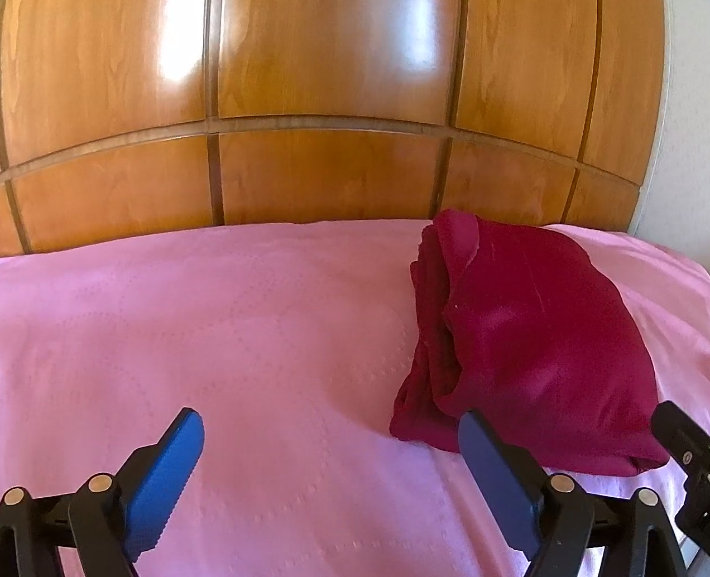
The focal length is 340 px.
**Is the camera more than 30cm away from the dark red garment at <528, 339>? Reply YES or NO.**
NO

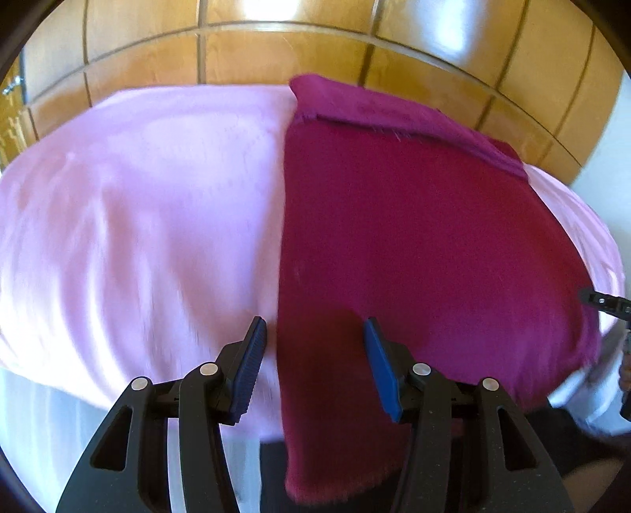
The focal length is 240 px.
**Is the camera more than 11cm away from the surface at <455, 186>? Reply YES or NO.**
YES

